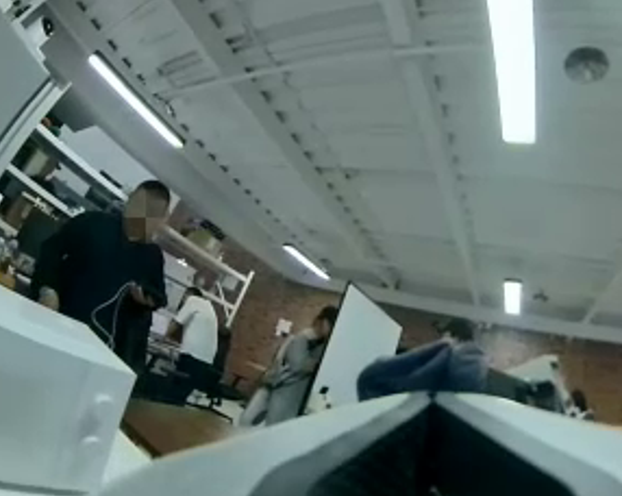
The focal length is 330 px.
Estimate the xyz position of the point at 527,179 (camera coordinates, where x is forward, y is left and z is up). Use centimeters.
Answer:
(206.4, -159.4, 52.2)

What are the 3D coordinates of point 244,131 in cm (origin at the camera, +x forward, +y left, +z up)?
(315.4, 66.7, 110.5)

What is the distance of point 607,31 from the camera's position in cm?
93.3

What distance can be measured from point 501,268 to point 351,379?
8.133 feet

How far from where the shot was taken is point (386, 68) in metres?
1.851

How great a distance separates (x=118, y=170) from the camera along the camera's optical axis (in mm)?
4017

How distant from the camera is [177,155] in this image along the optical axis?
151.94 inches

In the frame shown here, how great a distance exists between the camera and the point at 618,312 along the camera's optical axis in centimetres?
298.4

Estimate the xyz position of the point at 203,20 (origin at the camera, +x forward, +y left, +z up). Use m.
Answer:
(2.060, 0.827, 1.538)

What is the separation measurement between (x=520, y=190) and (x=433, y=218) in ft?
3.407

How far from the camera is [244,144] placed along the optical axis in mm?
3382

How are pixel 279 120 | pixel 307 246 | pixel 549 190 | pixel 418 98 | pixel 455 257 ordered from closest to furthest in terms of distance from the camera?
pixel 418 98 < pixel 549 190 < pixel 279 120 < pixel 455 257 < pixel 307 246

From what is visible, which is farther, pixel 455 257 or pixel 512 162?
pixel 455 257

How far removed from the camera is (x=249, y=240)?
478.4cm

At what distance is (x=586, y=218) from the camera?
207.1 centimetres

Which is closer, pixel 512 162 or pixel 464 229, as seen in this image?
pixel 512 162

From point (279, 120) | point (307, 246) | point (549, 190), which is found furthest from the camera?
point (307, 246)

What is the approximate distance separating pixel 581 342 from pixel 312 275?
4.002 m

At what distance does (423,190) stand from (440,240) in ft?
3.076

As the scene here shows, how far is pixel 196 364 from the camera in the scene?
3.003m

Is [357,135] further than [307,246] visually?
No

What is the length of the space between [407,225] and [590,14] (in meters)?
2.727

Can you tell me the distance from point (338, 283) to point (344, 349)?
2.720 metres
